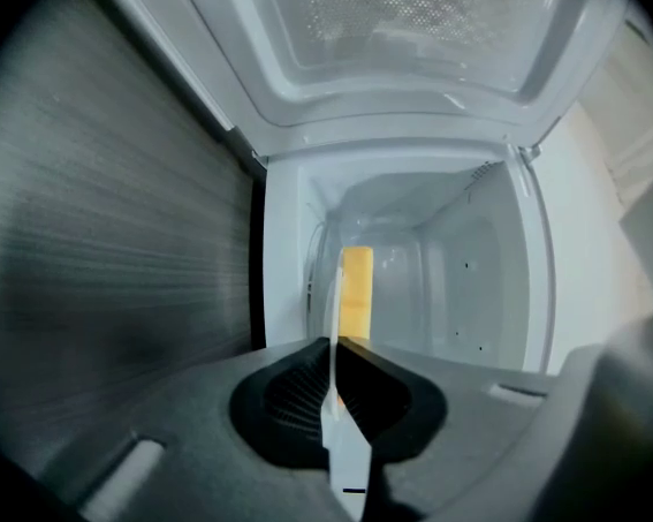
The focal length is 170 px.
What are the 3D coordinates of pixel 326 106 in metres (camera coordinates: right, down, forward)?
(-0.001, -0.094, 0.084)

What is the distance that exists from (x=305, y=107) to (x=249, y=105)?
3.5 centimetres

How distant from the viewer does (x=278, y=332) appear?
0.412 ft

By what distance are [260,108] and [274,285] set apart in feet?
0.40

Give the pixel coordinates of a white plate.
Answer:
[344, 447]

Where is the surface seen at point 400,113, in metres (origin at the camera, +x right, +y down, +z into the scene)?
(0.047, -0.095, 0.084)

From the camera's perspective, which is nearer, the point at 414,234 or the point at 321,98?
the point at 321,98

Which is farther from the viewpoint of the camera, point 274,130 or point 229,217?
point 229,217

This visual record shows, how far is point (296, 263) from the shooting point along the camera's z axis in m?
0.13

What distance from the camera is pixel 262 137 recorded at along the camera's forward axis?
10.4 centimetres

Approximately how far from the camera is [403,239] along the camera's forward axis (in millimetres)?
339

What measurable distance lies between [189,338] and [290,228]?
9.9 cm

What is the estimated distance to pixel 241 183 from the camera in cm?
13.4

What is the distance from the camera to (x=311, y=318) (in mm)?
145

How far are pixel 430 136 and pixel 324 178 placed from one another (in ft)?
0.31

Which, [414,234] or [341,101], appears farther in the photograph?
[414,234]

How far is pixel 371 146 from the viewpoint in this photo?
11.8 cm

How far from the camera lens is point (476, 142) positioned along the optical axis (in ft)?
0.30
